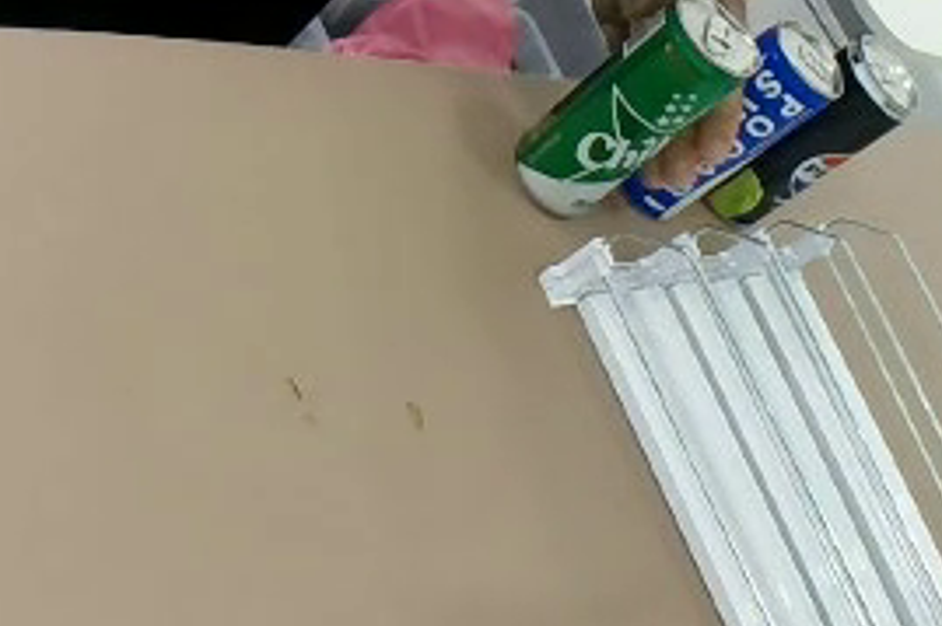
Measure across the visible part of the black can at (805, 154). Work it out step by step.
True size ≈ 13.9 cm
Opposite edges: (738, 222), (901, 59)
Size in pixels = √((901 − 738)² + (222 − 59)²) = 231 px
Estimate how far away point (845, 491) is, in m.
0.72
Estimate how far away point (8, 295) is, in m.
0.40
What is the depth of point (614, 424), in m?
0.61
